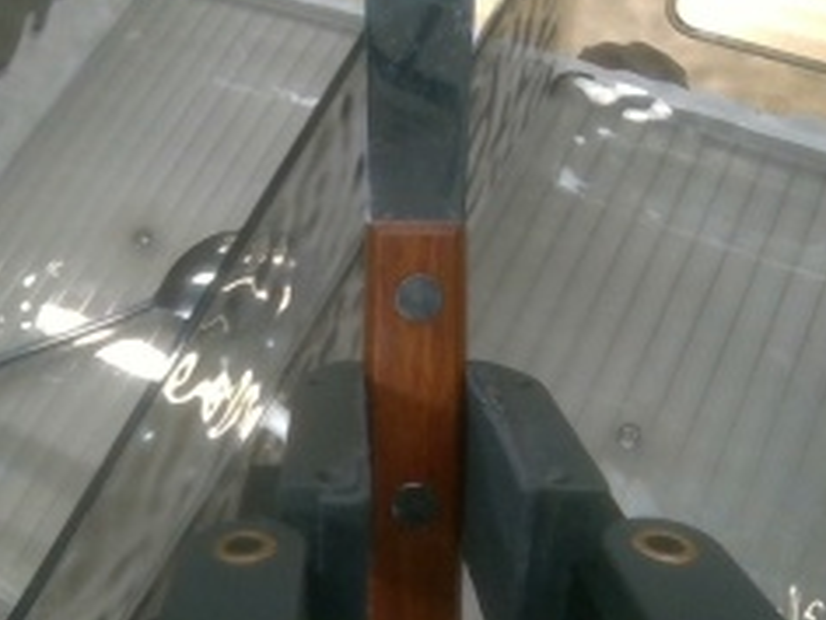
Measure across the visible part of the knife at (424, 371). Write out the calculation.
Actual size ≈ 1.1 cm
Opposite edges: (364, 370), (462, 372)
Size in the image = √((462 - 364)² + (372 - 370)²) = 98 px
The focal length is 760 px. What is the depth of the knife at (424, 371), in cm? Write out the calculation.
Distance = focal length × actual size / size in the image = 760 × 1.1 / 98 = 8.5 cm
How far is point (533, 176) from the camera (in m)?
0.269
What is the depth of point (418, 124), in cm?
8.8
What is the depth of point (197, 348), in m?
0.177
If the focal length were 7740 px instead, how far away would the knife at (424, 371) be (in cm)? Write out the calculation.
Distance = focal length × actual size / size in the image = 7740 × 1.1 / 98 = 86.9 cm
